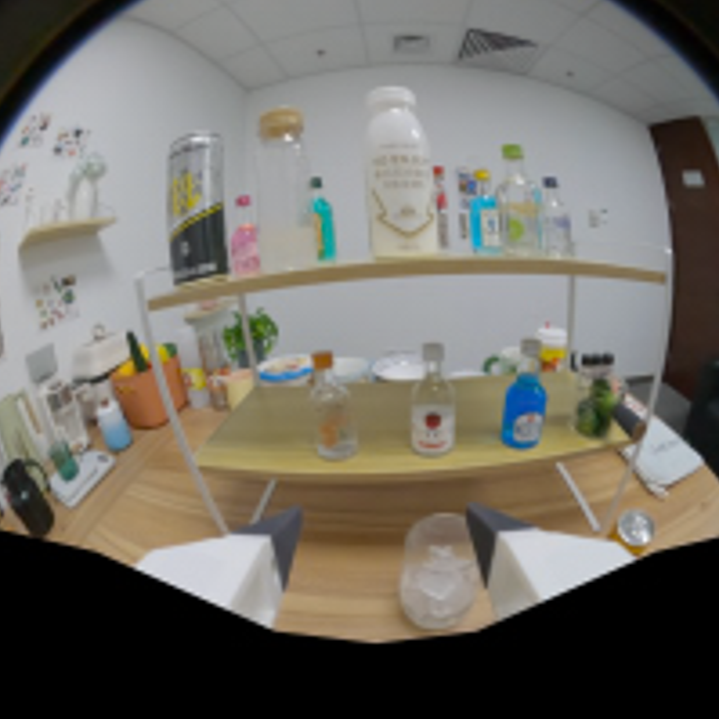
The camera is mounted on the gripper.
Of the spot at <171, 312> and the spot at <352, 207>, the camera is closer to the spot at <171, 312>.
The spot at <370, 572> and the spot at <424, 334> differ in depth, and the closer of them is the spot at <370, 572>.
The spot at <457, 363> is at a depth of 2.1 m.
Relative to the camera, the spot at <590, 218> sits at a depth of 1.6 m.
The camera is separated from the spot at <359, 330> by 2.1 m.
